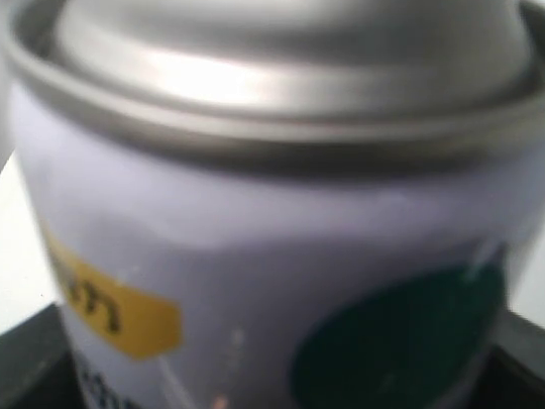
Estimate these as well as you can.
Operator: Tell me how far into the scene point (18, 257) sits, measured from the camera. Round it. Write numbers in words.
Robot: Forty-three centimetres
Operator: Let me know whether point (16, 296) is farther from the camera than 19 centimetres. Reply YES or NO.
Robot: YES
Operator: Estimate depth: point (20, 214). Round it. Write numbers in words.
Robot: Forty-five centimetres
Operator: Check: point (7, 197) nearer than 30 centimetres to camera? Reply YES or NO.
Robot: NO
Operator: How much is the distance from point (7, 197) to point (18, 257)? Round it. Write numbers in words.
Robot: Eight centimetres
